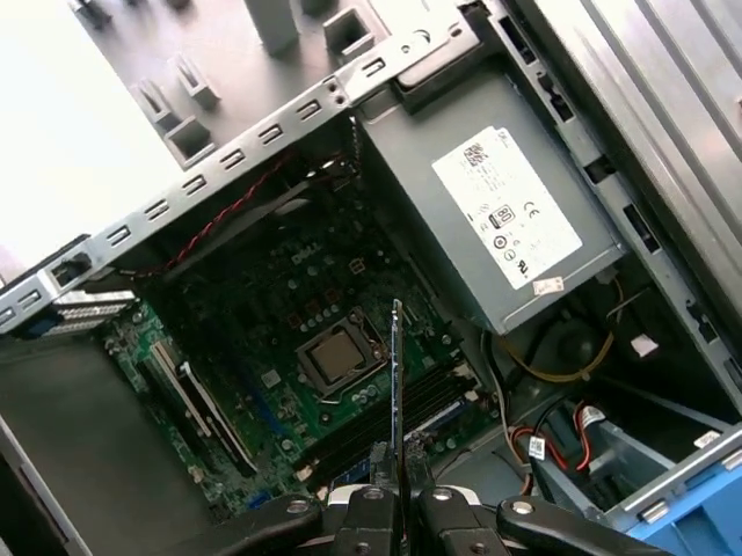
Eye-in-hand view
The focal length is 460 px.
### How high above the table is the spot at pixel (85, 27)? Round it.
0 inches.

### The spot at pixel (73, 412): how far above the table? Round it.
3 inches.

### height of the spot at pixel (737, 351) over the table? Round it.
7 inches.

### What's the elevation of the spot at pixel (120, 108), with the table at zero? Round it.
0 inches.

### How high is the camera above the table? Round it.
15 inches.

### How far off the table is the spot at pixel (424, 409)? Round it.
1 inch.

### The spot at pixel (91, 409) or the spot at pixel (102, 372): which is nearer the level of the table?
The spot at pixel (102, 372).

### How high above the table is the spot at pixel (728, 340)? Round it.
6 inches.

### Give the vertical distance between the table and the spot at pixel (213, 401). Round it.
3 inches.

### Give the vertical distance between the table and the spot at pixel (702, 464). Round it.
6 inches.

